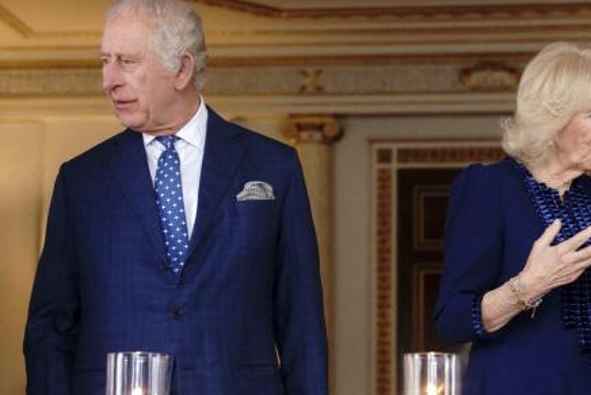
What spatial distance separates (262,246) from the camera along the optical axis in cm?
253

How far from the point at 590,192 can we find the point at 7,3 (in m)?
6.88

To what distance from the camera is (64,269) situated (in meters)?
2.53

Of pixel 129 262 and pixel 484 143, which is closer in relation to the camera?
pixel 129 262

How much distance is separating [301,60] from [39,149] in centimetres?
208

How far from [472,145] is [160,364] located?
8313mm

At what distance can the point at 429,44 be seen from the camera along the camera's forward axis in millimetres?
9677

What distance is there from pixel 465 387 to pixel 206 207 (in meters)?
0.66

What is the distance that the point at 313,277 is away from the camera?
2.58m

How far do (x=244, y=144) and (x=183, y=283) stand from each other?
12.6 inches

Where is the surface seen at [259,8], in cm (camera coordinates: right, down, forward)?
(-24, -126, 914)

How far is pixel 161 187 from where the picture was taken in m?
2.55

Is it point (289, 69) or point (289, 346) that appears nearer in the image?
point (289, 346)

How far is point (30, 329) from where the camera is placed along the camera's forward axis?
97.8 inches

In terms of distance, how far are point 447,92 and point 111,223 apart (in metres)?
7.45

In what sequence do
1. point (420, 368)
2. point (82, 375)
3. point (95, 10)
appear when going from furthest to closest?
1. point (95, 10)
2. point (82, 375)
3. point (420, 368)

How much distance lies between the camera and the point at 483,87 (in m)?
9.72

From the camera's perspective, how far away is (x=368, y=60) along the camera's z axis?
9.87m

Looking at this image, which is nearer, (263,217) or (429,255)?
(263,217)

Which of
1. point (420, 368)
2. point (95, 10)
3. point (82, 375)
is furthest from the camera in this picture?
point (95, 10)

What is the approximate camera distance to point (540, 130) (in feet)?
8.79

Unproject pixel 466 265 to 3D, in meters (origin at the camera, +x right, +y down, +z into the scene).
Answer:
(0.33, 0.13, 2.62)

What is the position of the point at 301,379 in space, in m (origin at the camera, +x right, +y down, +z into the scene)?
(0.01, 0.34, 2.55)
